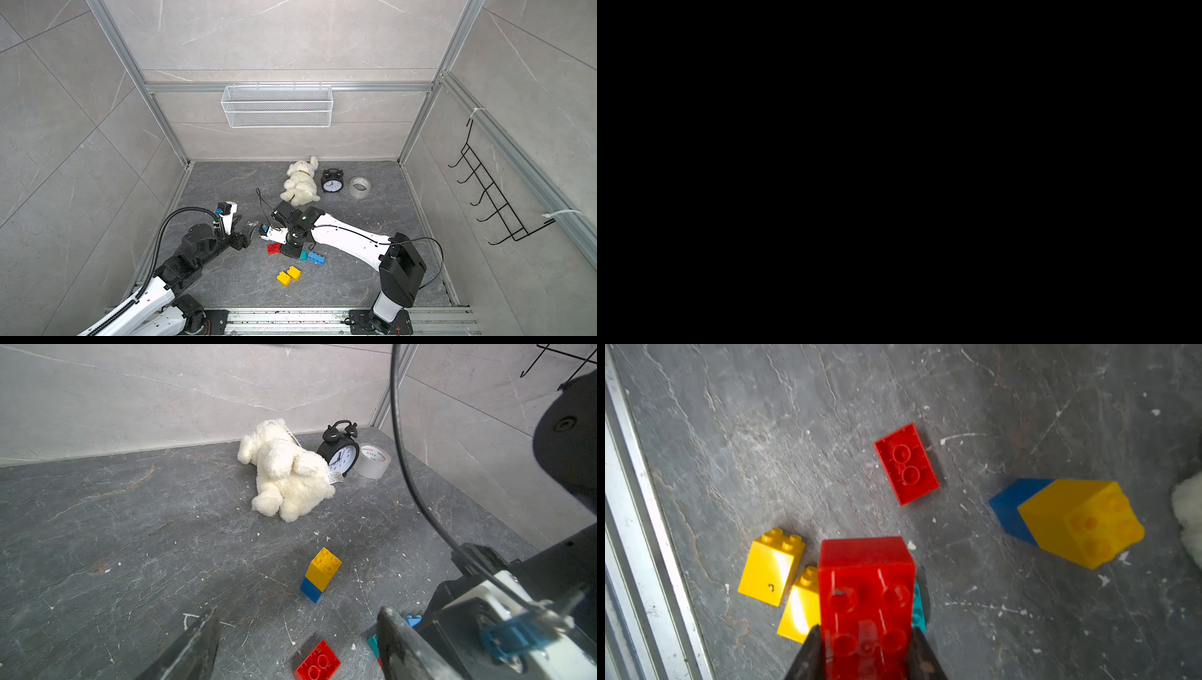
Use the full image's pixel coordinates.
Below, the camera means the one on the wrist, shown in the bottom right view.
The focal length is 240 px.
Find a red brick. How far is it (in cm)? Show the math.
Position in the image: (866, 575)
Edge pixels: (820, 626), (911, 626)
Size in pixels = 911 - 820 = 91 px
Actual size: about 3.0 cm
Depth = focal length * actual size / size in pixels = 240 * 3.0 / 91 = 7.9 cm
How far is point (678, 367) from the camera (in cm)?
18.9
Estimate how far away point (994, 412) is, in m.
0.19
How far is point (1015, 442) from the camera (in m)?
0.19
